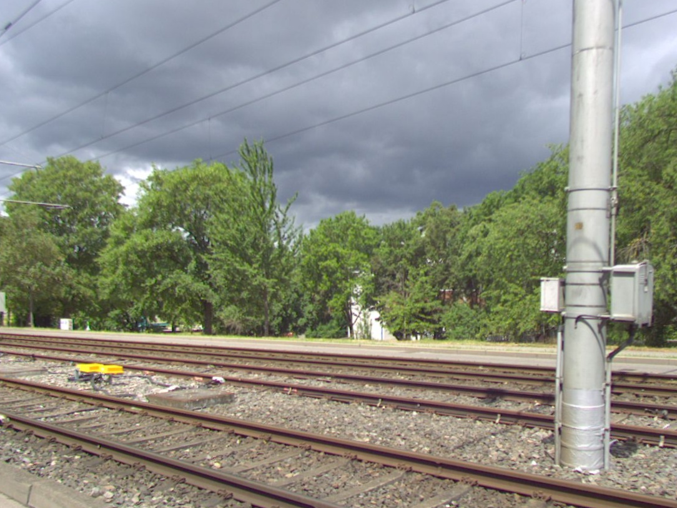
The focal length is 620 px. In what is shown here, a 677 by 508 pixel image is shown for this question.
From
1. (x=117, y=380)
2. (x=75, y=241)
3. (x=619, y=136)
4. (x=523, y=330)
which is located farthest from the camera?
(x=75, y=241)

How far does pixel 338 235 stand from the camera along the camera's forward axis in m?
75.2

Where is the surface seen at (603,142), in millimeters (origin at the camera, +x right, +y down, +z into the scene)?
(2270, -919, 5367)

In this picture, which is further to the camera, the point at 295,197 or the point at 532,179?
the point at 532,179

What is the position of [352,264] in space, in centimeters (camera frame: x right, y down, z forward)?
(162, 126, 7229)

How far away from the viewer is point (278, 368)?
45.9ft

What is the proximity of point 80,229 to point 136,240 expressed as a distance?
17586mm

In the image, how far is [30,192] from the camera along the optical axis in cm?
5933

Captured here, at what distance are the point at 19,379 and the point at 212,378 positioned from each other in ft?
15.6

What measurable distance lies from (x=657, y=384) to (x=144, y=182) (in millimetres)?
41484

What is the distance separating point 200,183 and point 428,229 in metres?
23.7

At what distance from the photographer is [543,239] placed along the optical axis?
2782 cm

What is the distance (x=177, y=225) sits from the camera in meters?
46.2

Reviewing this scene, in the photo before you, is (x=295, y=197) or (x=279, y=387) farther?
(x=295, y=197)

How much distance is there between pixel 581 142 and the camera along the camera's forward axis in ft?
18.0

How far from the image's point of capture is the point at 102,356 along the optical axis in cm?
1798

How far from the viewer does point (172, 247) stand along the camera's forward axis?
142 feet

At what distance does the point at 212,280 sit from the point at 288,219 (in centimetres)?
924

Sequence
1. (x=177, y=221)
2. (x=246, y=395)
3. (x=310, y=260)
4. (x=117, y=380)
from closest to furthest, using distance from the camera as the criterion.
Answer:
(x=246, y=395) < (x=117, y=380) < (x=177, y=221) < (x=310, y=260)

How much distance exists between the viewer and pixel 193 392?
9.75 meters

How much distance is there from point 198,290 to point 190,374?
31.2 meters

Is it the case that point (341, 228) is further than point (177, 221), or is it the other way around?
point (341, 228)

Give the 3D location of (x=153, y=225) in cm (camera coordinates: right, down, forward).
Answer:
(-1382, -206, 4706)
